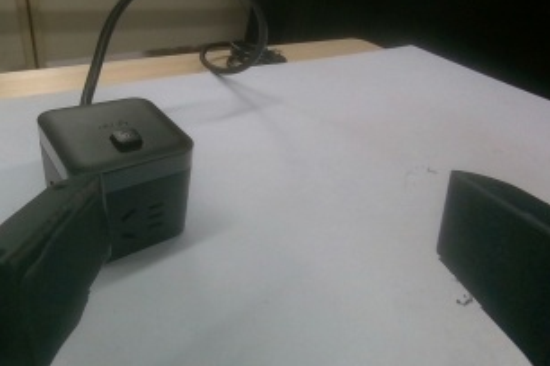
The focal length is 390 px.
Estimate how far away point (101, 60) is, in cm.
26.4
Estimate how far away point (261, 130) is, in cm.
32.5
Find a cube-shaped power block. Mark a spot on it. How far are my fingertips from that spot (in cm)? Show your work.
Where the fingertips would meet: pixel (270, 187), depth ≈ 11.2 cm
Cube-shaped power block: pixel (112, 139), depth ≈ 17.7 cm
Ahead = object depth - fingertip depth = 17.7 - 11.2 = 6.5 cm
Right of the fingertips ≈ -6.6 cm
Down from the fingertips ≈ -1.8 cm
Straight-line distance = sqrt(ahead^2 + right^2 + down^2) = sqrt(6.5^2 + (-6.6)^2 + (-1.8)^2) = 9.4 cm
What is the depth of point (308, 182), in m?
0.273
